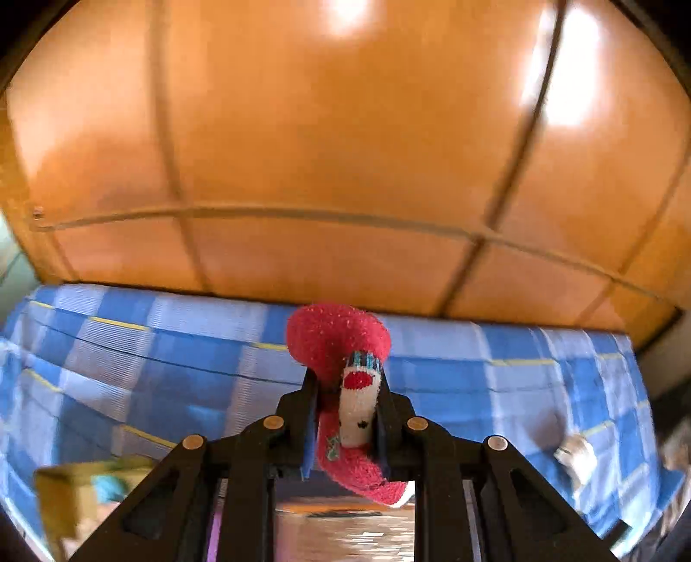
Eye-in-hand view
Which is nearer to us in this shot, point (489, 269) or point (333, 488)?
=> point (333, 488)
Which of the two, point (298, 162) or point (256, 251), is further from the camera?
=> point (256, 251)
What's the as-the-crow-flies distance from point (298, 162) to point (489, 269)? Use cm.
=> 28.8
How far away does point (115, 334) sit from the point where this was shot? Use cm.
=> 31.6
